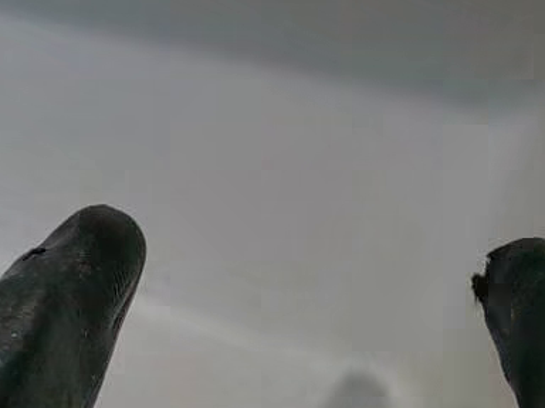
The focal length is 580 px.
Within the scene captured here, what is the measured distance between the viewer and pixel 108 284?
8.3 cm

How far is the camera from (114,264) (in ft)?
0.29

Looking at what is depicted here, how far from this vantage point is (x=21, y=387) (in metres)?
0.06

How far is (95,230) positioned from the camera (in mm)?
89

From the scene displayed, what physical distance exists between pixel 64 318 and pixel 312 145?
0.14 metres

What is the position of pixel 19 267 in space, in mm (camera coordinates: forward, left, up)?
(75, 34, -9)

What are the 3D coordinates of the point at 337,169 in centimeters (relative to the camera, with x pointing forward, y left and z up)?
(20.3, -2.3, 1.2)

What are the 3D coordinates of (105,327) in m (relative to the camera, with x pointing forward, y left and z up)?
(0.081, 0.024, -0.018)

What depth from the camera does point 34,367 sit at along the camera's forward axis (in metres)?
0.06

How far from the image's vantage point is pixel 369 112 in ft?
0.63

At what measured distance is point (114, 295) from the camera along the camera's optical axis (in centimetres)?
8.5

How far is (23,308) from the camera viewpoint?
0.07 meters

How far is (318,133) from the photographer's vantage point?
0.20 m
